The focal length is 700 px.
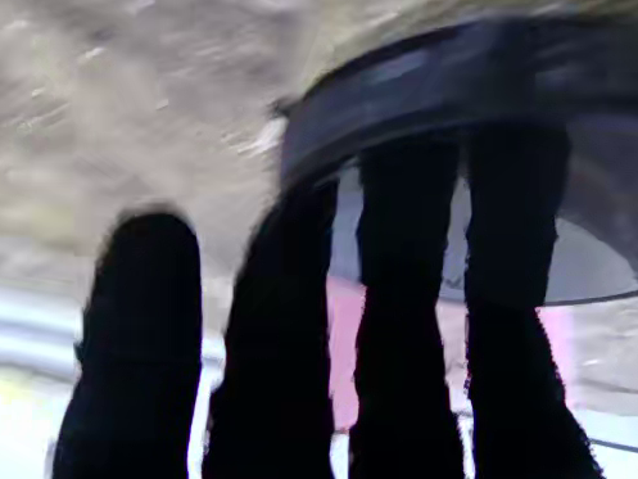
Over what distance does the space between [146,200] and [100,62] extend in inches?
4.39

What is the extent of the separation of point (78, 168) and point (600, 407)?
0.723m

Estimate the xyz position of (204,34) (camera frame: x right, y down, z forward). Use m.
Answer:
(-0.035, -0.065, 0.225)

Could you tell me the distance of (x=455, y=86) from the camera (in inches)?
4.01

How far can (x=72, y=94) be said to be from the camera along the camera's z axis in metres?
0.266

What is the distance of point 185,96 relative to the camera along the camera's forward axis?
0.855 feet

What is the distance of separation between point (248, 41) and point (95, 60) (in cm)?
5.5

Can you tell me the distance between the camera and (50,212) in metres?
0.373

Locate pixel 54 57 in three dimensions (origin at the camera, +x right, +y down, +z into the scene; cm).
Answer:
(-8.6, -6.1, 24.5)

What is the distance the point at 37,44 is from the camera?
9.42 inches

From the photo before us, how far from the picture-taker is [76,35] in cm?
23.2

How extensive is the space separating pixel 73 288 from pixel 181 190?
0.652 feet

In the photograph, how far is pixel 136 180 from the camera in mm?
331

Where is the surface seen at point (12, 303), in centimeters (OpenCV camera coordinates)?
(-20.9, 4.3, 52.5)

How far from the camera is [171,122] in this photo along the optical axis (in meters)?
0.278

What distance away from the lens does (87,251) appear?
42.4cm
